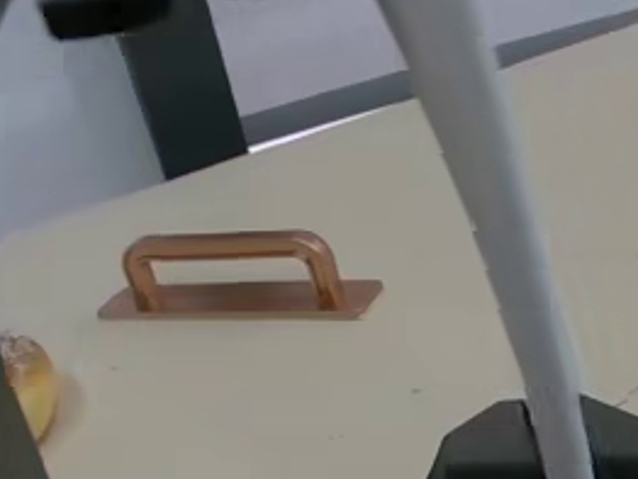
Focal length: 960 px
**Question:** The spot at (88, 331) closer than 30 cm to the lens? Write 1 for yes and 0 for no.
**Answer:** 0

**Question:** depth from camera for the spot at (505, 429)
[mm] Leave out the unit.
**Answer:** 76

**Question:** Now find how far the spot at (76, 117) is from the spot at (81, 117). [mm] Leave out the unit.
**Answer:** 4

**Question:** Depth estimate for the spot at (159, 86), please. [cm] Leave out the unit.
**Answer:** 77.5

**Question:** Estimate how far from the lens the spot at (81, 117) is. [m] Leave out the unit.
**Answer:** 0.798

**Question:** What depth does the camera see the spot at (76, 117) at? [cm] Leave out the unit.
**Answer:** 79.8

